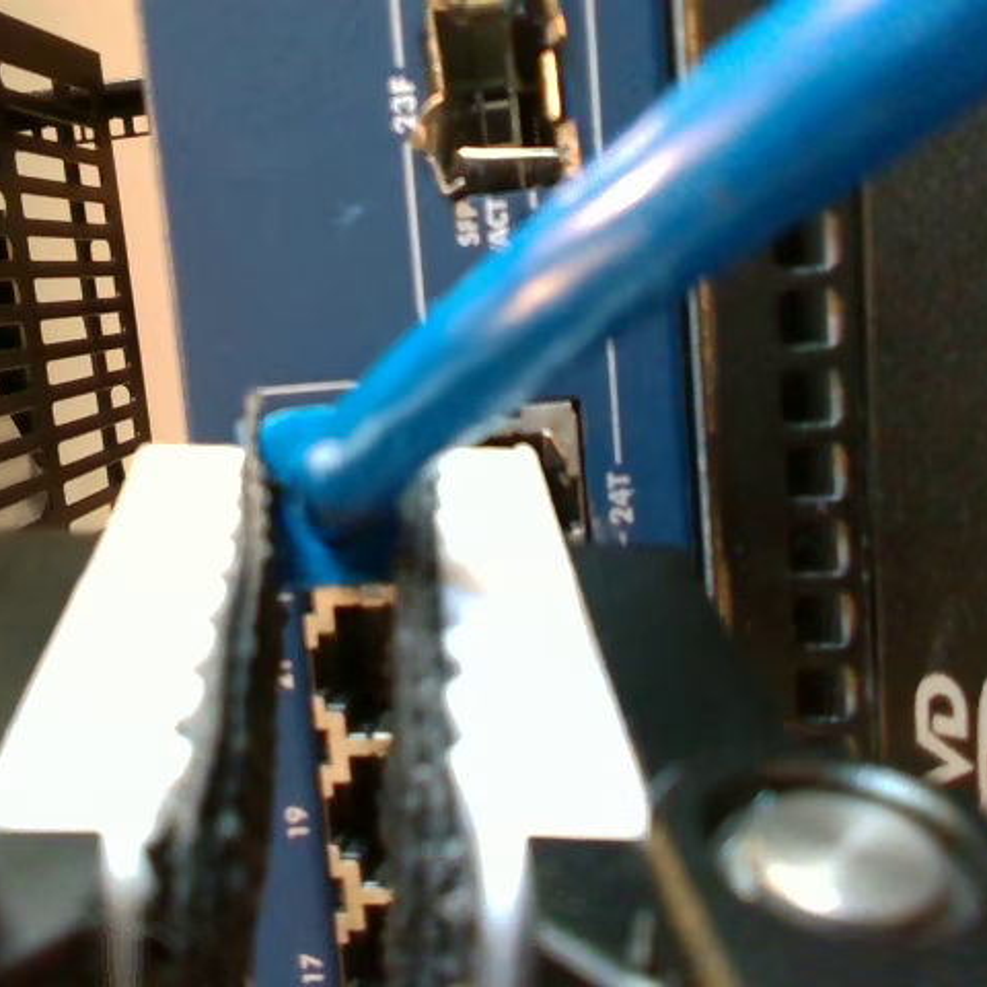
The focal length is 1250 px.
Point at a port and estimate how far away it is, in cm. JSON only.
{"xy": [494, 132], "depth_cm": 11.2}
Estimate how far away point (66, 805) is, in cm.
6.8
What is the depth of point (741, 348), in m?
0.104
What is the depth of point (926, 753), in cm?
10.6
